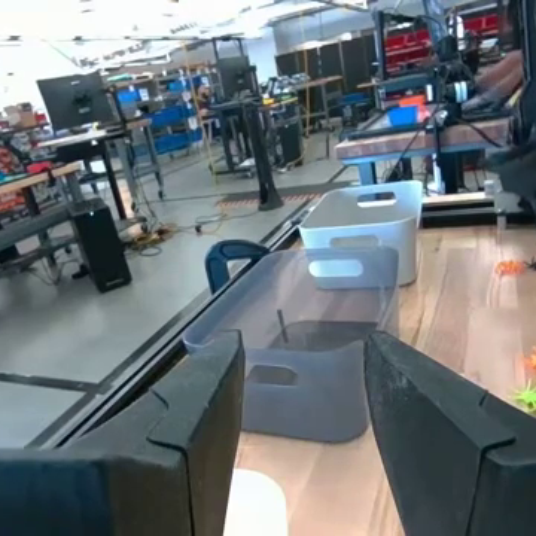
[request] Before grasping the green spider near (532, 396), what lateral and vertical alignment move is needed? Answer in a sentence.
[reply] Aligning the claw with the green spider near (532, 396) in the gripper's frame takes 184 mm to the right and 149 mm down.
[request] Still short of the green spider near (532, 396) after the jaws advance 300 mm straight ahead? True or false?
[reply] false
